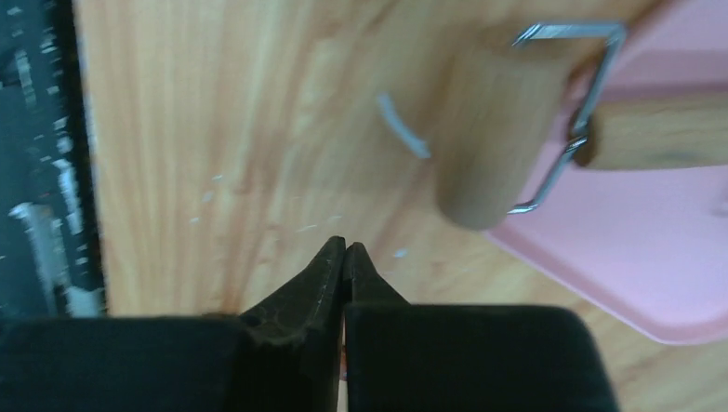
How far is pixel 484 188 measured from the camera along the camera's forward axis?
14.9 cm

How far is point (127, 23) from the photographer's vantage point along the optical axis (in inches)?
4.75

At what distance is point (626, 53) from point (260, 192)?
0.145 metres

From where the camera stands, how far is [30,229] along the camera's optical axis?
17.6cm

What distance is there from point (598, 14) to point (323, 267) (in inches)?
4.64

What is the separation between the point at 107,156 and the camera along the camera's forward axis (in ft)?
0.500

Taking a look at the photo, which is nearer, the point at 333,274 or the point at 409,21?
the point at 333,274

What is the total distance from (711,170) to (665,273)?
73mm

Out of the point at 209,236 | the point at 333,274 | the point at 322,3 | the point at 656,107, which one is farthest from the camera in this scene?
the point at 209,236

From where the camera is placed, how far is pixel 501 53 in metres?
0.122

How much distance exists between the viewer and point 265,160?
15.8 cm

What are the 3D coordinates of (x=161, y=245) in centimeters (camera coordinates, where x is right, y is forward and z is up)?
(-9.6, 18.7, -1.9)

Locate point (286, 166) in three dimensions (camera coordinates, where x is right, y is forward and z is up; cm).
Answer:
(-3.1, 16.0, 1.6)

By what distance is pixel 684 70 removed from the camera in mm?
140

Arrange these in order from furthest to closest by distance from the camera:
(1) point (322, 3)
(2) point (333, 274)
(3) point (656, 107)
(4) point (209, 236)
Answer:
(4) point (209, 236), (3) point (656, 107), (1) point (322, 3), (2) point (333, 274)

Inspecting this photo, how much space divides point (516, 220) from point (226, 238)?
0.136 m

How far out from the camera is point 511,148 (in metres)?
0.135

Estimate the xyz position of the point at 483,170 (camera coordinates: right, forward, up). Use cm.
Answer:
(4.3, 14.4, 1.3)

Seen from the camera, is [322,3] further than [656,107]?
No

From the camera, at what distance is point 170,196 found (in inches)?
6.59

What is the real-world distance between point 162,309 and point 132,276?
3.0 cm

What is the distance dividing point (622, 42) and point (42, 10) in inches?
7.25
